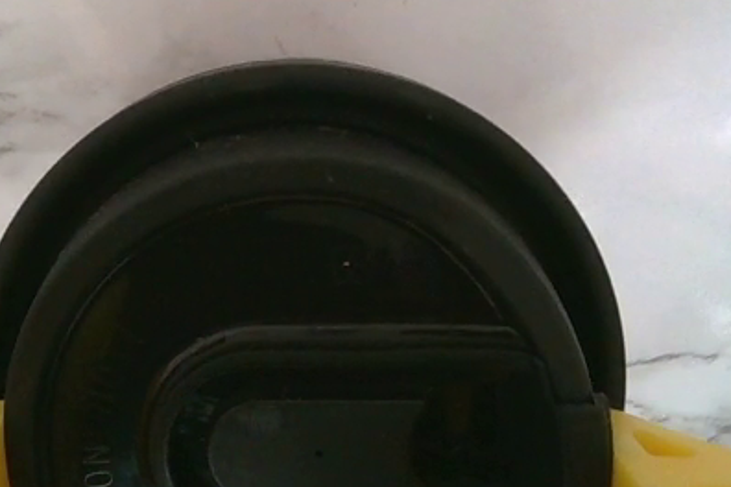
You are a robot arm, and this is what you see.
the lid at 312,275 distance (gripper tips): 24 mm
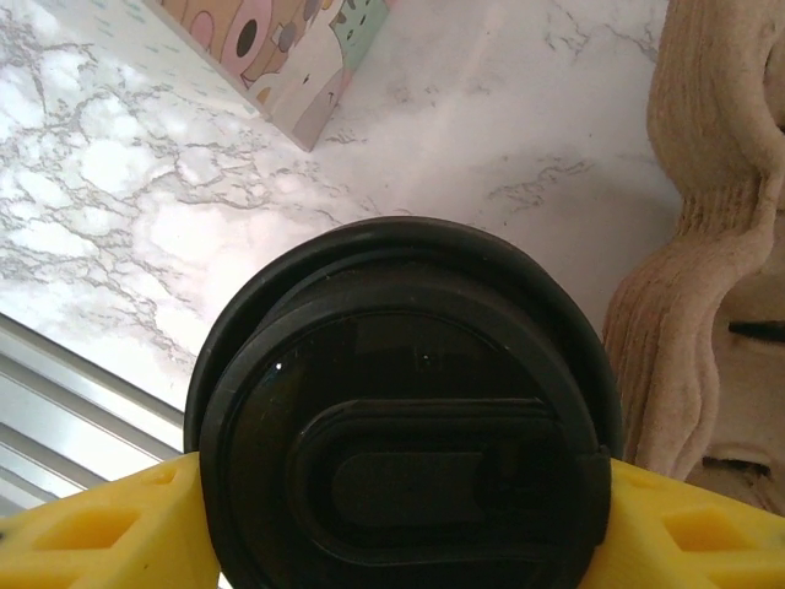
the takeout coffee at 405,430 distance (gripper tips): 19 mm
